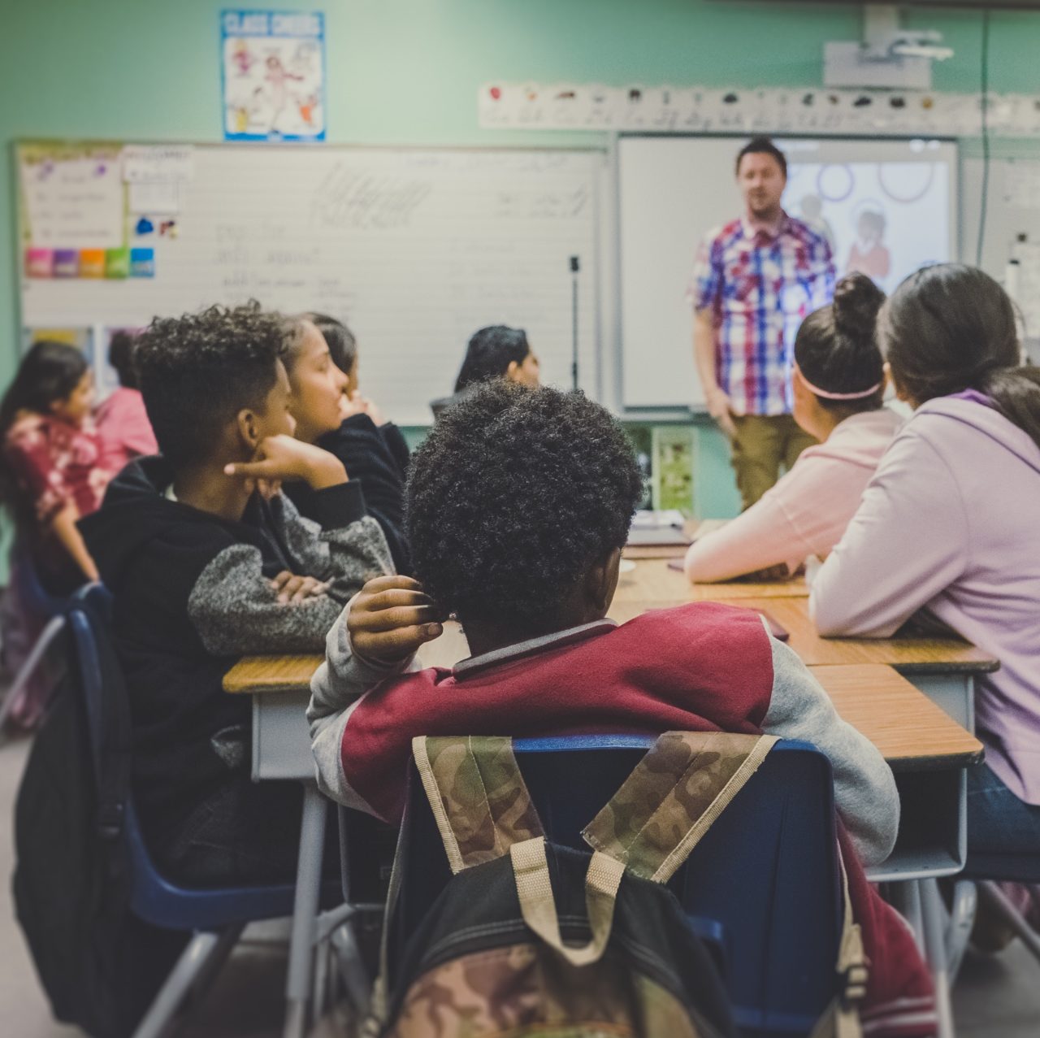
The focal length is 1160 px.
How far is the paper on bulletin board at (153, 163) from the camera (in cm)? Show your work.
Edge pixels: (123, 163), (192, 163)
Actual span ≈ 25.0 cm
Span in pixels = 192 − 123 = 69 px
Depth = focal length × actual span ÷ span in pixels = 1160 × 25.0 ÷ 69 = 420.3 cm
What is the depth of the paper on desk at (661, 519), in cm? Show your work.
Edge pixels: (632, 519), (685, 519)
Actual span ≈ 12.5 cm
Span in pixels = 685 − 632 = 53 px
Depth = focal length × actual span ÷ span in pixels = 1160 × 12.5 ÷ 53 = 273.6 cm
